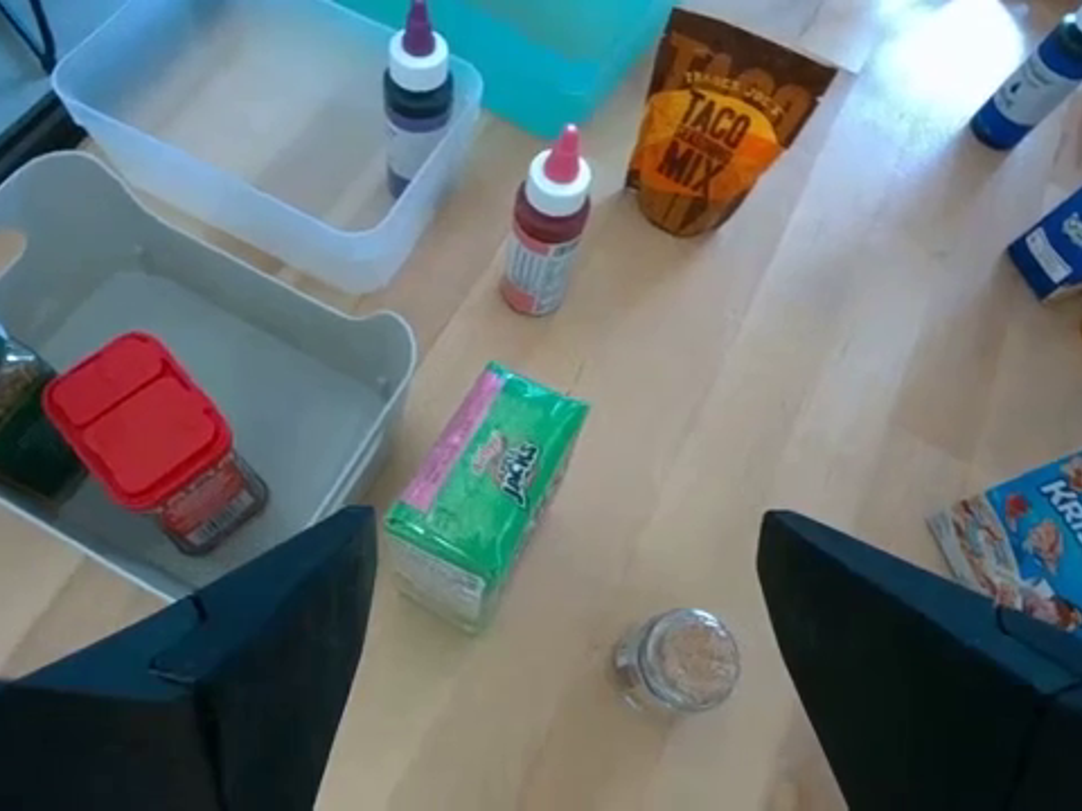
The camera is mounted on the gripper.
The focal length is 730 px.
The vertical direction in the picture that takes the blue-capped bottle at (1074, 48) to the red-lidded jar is down.
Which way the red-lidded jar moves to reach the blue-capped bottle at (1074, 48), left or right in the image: right.
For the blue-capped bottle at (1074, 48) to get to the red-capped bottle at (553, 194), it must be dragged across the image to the left.
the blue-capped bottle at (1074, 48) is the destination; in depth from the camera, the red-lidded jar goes farther
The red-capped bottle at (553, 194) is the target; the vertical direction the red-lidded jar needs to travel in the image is up.
